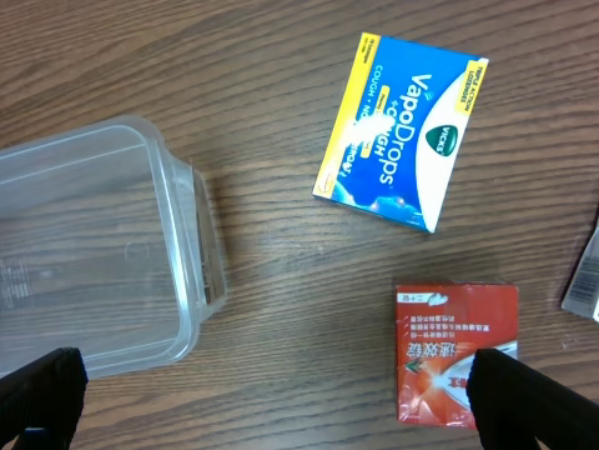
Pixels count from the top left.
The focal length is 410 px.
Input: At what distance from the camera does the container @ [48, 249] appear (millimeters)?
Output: 335 millimeters
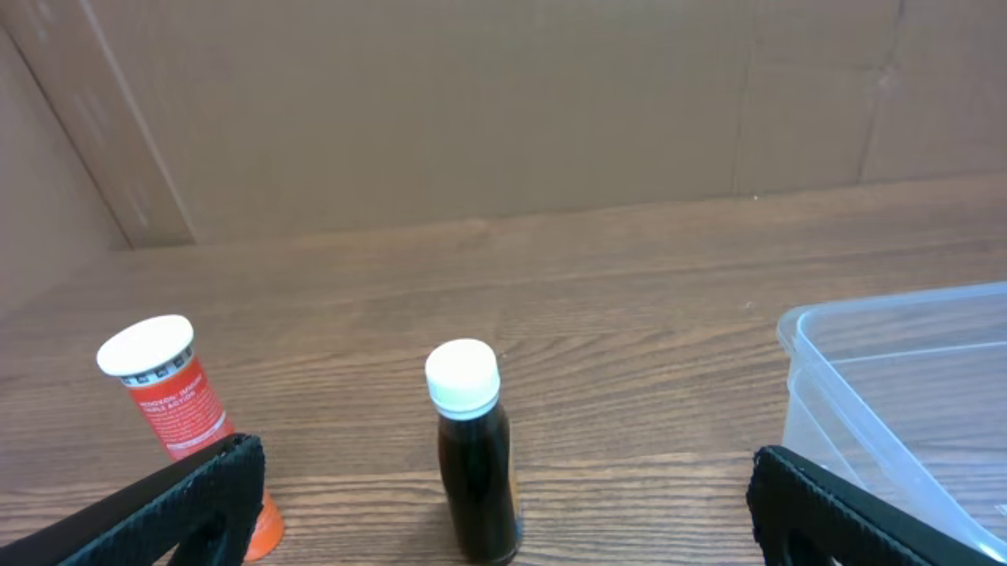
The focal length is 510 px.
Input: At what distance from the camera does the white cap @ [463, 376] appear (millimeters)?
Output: 204 millimeters
